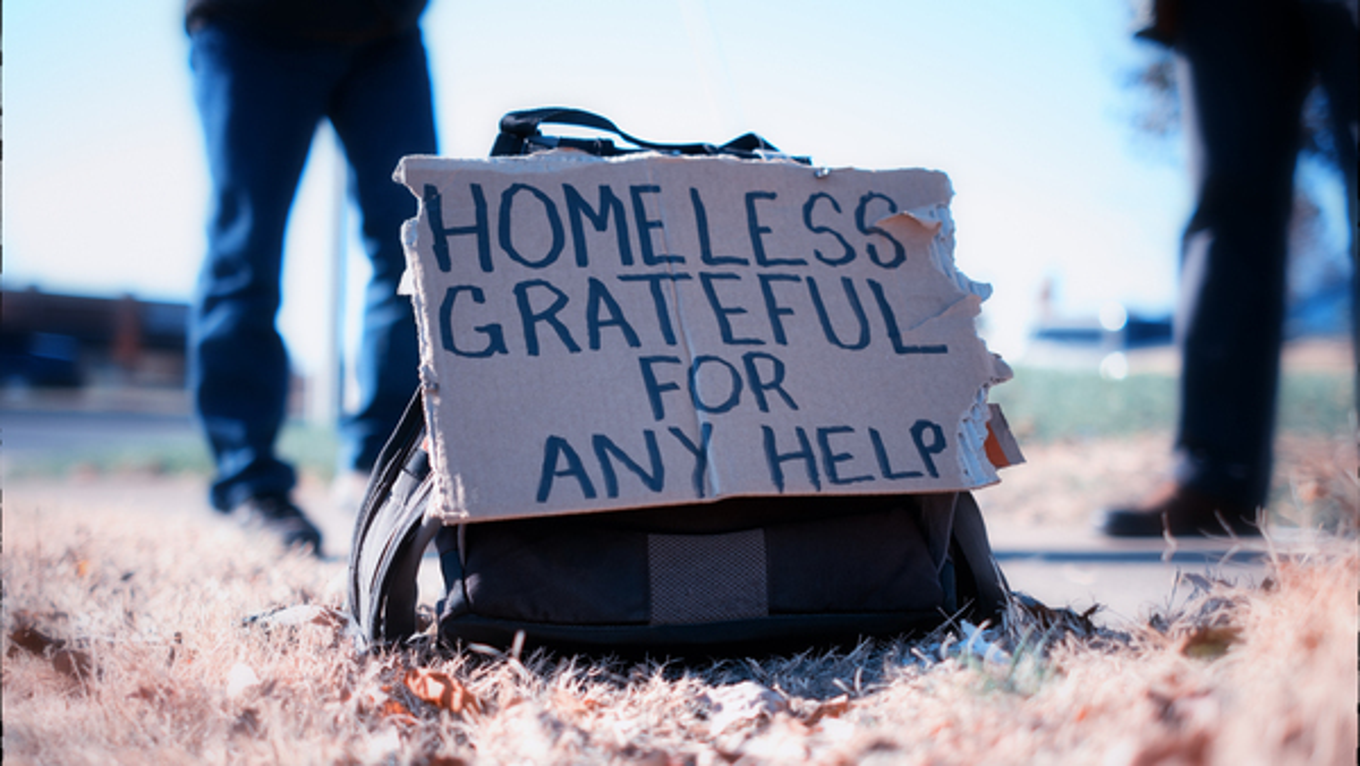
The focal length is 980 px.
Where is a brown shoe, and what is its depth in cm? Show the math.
Location: (1179, 517)
Opposite edges: (1095, 520), (1254, 515)
Span in the image = sqrt((1254 - 1095)**2 + (520 - 515)**2) = 159 px
Actual span ~ 30.0 cm
Distance from the camera = focal length * actual span / span in the image = 980 * 30.0 / 159 = 184.9 cm
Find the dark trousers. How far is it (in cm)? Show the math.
Location: (255, 220)
Opposite edges: (264, 492), (318, 44)
Span in the image = sqrt((318 - 264)**2 + (492 - 44)**2) = 451 px
Actual span ~ 70.3 cm
Distance from the camera = focal length * actual span / span in the image = 980 * 70.3 / 451 = 152.8 cm
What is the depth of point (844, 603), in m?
0.988
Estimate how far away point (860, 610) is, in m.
0.992
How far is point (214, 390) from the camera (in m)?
1.512
